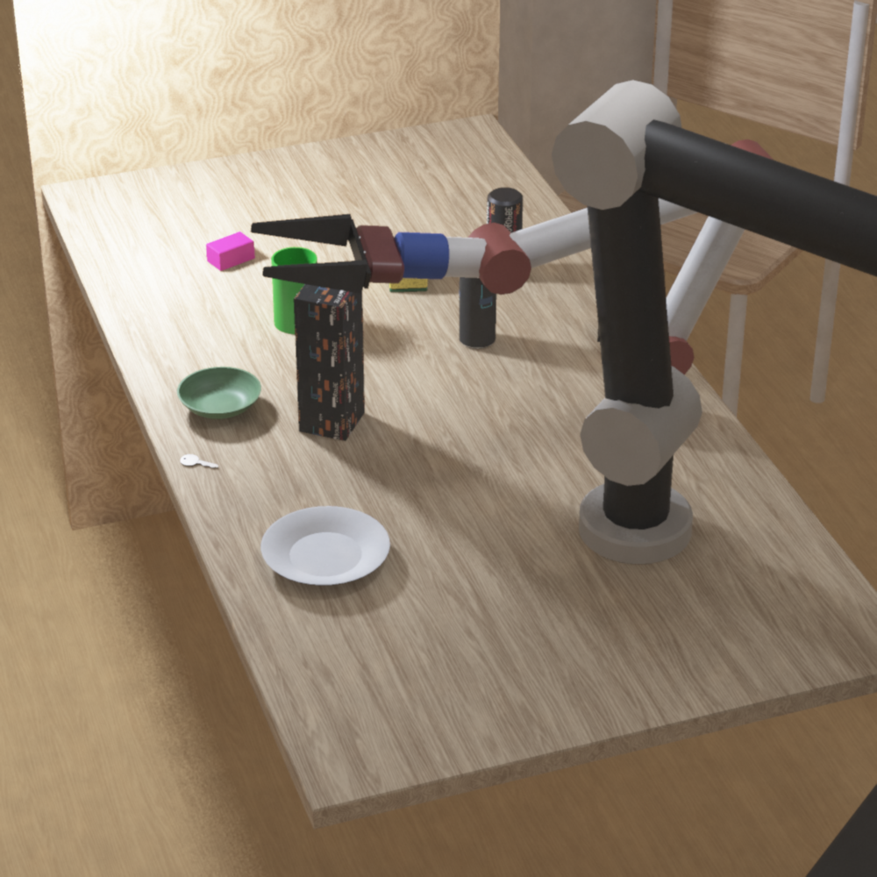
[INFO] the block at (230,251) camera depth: 3.5 metres
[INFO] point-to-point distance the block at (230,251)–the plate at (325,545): 0.7 metres
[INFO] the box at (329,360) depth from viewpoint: 3.1 metres
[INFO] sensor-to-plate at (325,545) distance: 3.0 metres
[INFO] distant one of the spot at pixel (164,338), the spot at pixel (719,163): the spot at pixel (164,338)
